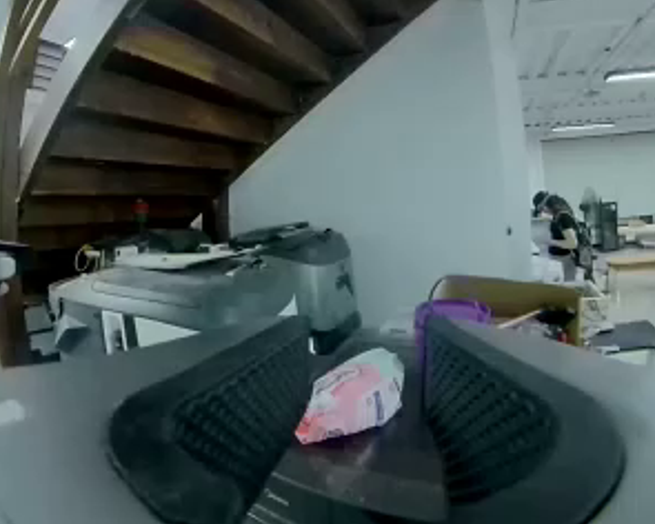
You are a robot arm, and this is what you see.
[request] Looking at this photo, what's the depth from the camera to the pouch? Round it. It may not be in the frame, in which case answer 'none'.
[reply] The camera is 0.6 m from the pouch.
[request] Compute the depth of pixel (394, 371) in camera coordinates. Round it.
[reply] Somewhere near 0.7 m.
